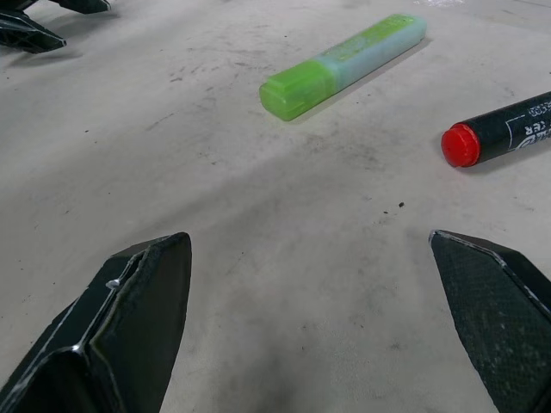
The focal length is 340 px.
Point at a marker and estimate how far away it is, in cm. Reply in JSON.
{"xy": [499, 130], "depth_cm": 13.1}
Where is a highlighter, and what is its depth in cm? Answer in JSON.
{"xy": [343, 65], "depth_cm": 17.9}
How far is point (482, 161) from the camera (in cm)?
13.7
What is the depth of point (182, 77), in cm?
21.6
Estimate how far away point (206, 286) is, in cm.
11.9
